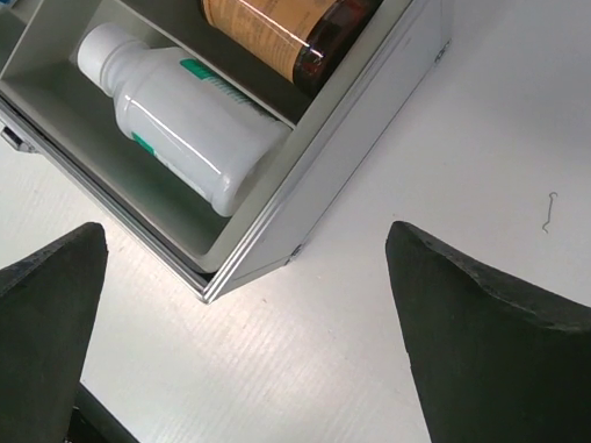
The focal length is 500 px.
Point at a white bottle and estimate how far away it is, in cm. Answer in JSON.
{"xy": [194, 121], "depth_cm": 20.1}
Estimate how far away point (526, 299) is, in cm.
8.9
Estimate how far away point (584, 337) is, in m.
0.067
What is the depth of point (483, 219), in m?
0.269
